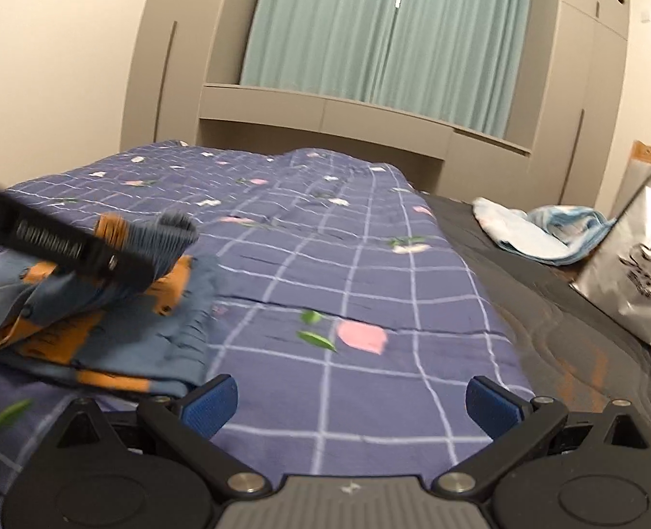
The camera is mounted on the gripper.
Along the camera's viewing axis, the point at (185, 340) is 207 millimetres out.
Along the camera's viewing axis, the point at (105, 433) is 63 millimetres out.
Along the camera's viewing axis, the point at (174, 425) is 72 millimetres out.
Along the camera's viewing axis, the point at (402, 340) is 282 millimetres out.
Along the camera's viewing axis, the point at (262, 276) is 339 millimetres out.
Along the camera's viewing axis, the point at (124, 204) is 544 millimetres out.
